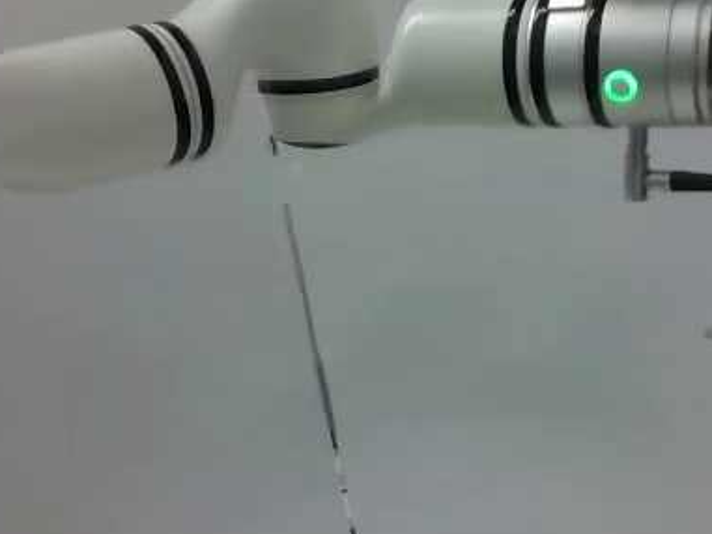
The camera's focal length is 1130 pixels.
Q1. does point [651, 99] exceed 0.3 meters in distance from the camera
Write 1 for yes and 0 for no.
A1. 1

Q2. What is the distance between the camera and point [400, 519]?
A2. Roughly 0.783 meters.

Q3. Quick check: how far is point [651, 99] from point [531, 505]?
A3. Close to 0.400 meters.

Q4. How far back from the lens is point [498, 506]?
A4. Roughly 0.791 meters.

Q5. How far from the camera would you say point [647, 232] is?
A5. It's about 0.817 meters away.

